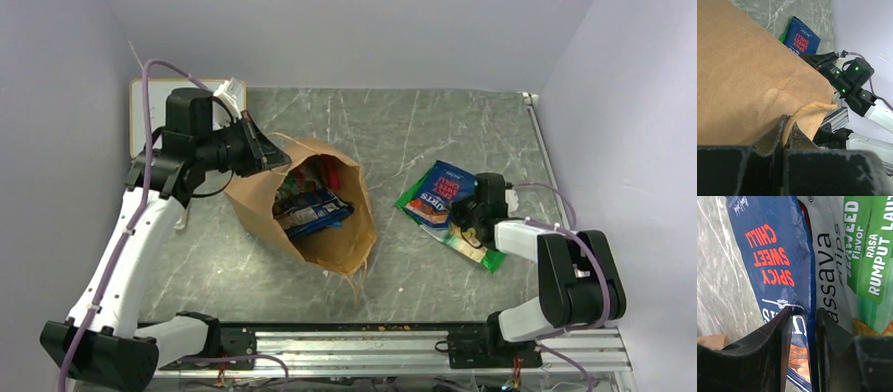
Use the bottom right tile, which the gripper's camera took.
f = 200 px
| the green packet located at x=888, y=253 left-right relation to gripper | Right |
